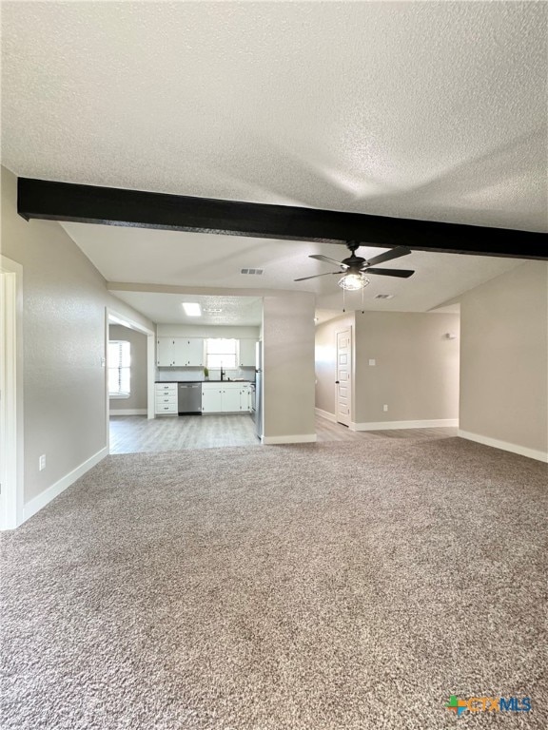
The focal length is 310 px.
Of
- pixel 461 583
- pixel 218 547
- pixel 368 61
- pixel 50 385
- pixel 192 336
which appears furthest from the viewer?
pixel 192 336

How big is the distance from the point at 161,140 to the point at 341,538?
298cm

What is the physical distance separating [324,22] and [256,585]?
277 cm

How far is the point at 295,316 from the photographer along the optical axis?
203 inches

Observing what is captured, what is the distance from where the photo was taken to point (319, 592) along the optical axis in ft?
5.64

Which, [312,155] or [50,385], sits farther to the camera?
[50,385]

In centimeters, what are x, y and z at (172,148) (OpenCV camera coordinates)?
(-67, -143, 205)

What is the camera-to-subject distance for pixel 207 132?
191cm

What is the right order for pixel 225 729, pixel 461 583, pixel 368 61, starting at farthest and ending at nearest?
pixel 461 583 → pixel 368 61 → pixel 225 729

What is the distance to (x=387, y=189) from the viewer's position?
2.53 m

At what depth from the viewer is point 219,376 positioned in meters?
8.89

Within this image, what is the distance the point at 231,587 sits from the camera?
176cm

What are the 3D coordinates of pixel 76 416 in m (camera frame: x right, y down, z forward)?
(-2.22, 0.58, 3.48)

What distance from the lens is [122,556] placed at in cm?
205

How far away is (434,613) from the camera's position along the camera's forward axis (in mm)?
1576

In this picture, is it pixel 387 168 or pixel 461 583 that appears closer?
pixel 461 583

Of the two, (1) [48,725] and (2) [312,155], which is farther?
(2) [312,155]

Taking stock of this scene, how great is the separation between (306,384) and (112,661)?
4181mm

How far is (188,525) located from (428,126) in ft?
10.4

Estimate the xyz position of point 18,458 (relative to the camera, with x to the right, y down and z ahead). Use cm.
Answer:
(-198, 73, 240)

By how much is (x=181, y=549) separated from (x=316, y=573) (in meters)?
0.93

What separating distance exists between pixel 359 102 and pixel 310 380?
12.8 feet

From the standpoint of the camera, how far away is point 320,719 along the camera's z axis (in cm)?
110
